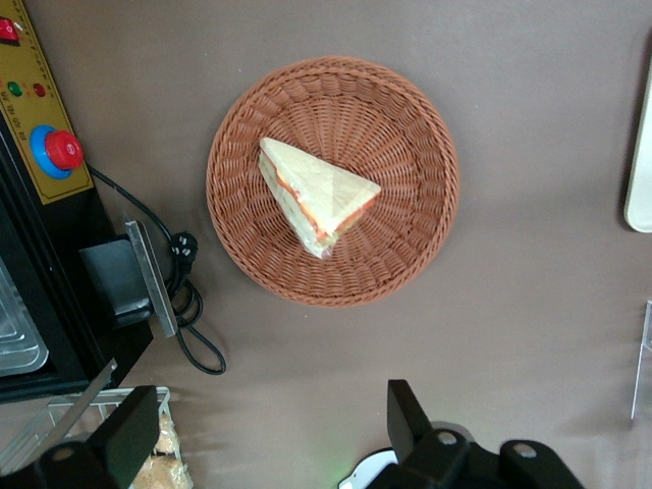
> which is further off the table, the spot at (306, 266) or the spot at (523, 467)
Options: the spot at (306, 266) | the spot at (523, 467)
the spot at (523, 467)
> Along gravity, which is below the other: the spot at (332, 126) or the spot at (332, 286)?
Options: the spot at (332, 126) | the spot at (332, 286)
the spot at (332, 126)
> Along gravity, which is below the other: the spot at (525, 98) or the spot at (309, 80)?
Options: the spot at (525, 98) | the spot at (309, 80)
the spot at (525, 98)
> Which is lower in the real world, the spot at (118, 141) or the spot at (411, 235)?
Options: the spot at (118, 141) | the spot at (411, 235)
the spot at (118, 141)
